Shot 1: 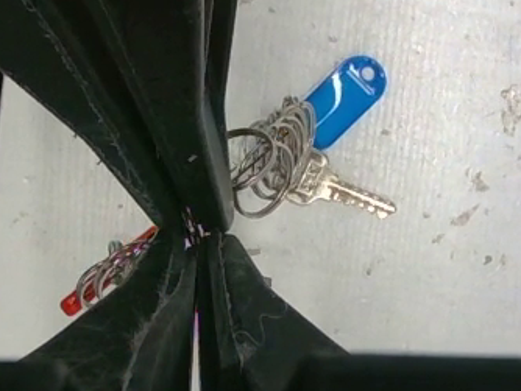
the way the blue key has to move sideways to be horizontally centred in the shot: left.
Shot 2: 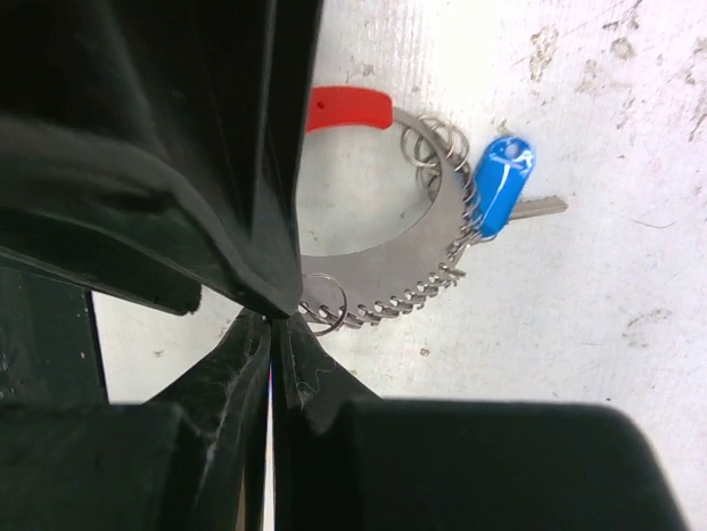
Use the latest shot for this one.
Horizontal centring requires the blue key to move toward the left.
